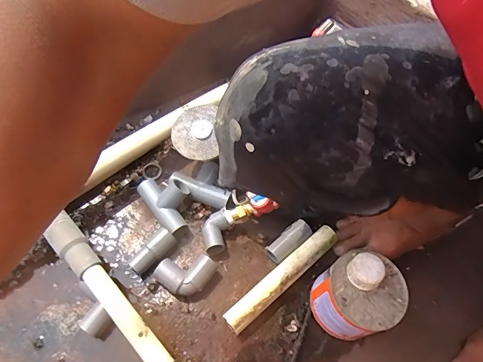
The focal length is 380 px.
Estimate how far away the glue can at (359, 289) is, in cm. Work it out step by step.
Endpoints: (309, 294), (409, 294)
True size ≈ 13.1 cm
Size in pixels = 409 - 309 = 100 px
Distance from the camera = focal length · true size / size in pixels = 380 · 13.1 / 100 = 49.8 cm
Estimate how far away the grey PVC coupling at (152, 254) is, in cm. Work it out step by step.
Endpoints: (170, 233), (135, 272)
True size ≈ 7.9 cm
Size in pixels = √((170 - 135)² + (272 - 233)²) = 52 px
Distance from the camera = focal length · true size / size in pixels = 380 · 7.9 / 52 = 57.7 cm
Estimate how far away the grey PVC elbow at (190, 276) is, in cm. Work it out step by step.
Endpoints: (152, 273), (214, 273)
True size ≈ 8.9 cm
Size in pixels = 214 - 152 = 62 px
Distance from the camera = focal length · true size / size in pixels = 380 · 8.9 / 62 = 54.5 cm
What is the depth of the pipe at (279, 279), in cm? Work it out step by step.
Endpoints: (230, 325), (333, 229)
True size ≈ 20.5 cm
Size in pixels = √((333 - 230)² + (325 - 229)²) = 141 px
Distance from the camera = focal length · true size / size in pixels = 380 · 20.5 / 141 = 55.2 cm
